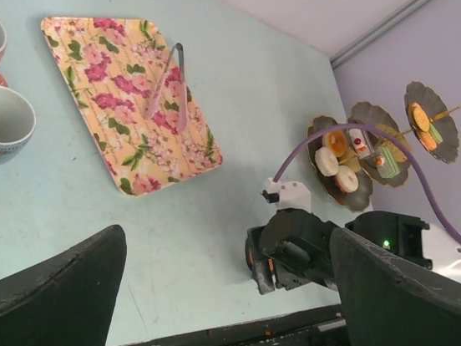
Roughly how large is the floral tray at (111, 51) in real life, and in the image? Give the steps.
Physical size ~ 29.6 cm
Edge pixels: (95, 19), (174, 182)
Apparent size = sqrt((174 - 95)**2 + (182 - 19)**2) = 181 px
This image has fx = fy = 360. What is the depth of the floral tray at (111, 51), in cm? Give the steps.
Distance from the camera = focal length * physical size / apparent size = 360 * 29.6 / 181 = 58.9 cm
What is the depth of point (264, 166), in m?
0.732
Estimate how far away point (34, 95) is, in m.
0.482
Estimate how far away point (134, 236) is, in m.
0.504
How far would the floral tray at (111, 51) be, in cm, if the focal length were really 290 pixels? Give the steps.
Distance from the camera = focal length * physical size / apparent size = 290 * 29.6 / 181 = 47.4 cm
